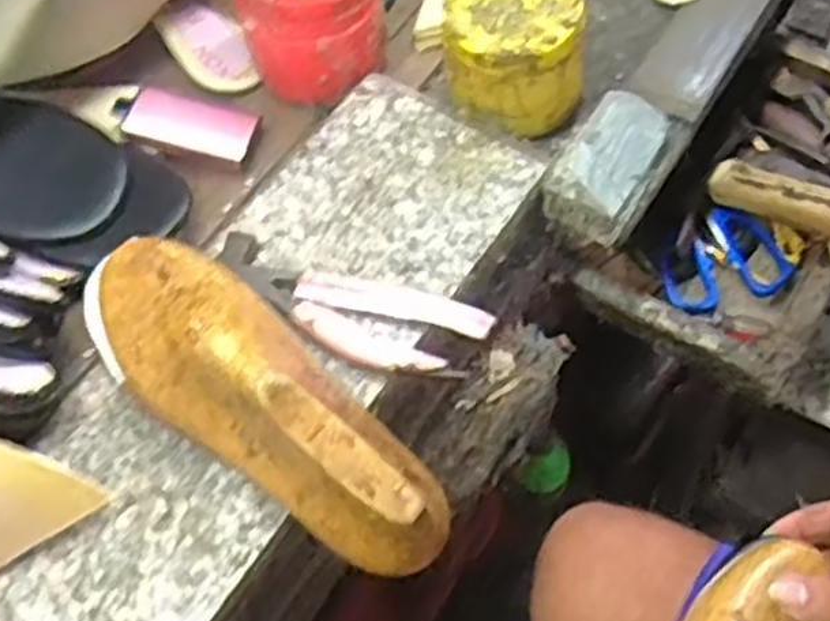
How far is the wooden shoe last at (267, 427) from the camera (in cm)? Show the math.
Opposite edges: (107, 256), (421, 571)
True span ≈ 22.8 cm
Apparent span = sqrt((421 - 107)^2 + (571 - 256)^2) = 445 px
Focal length ≈ 930 px
Distance = focal length * true span / apparent span = 930 * 22.8 / 445 = 47.6 cm
